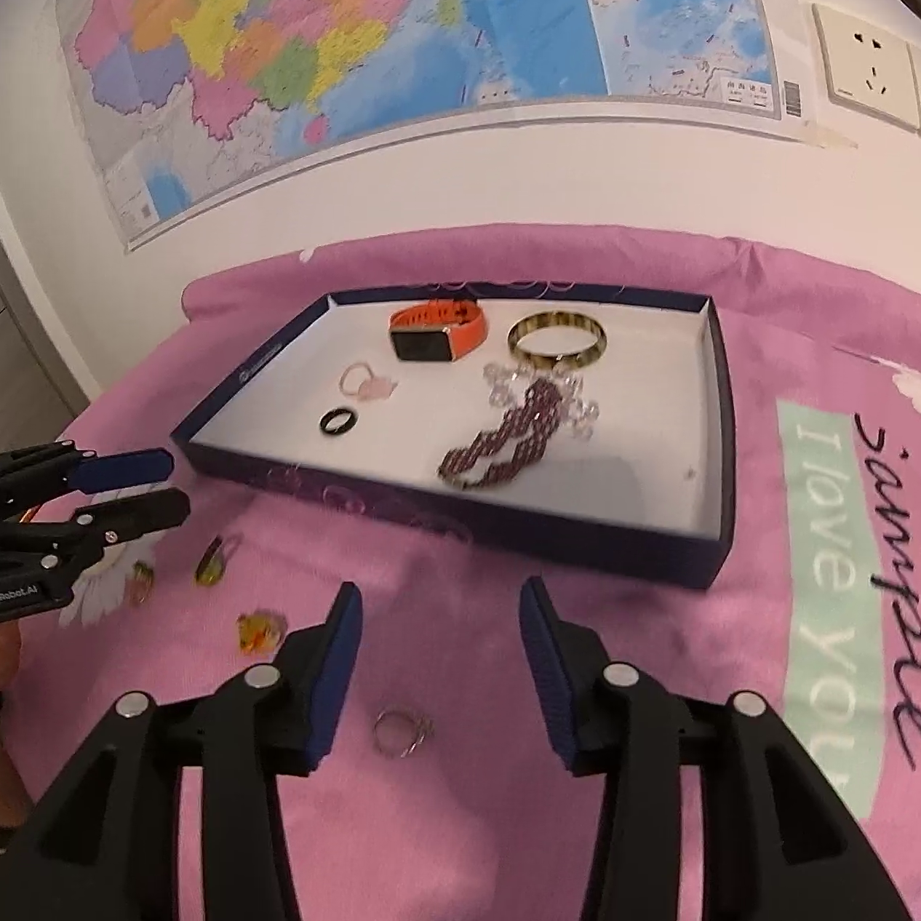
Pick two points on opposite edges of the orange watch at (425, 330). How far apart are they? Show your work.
Real size ≈ 6.4 cm
Endpoints: (389, 330), (487, 330)
Size in the image = 487 − 389 = 98 px
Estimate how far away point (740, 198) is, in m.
0.228
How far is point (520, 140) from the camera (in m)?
0.279
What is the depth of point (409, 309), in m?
0.305
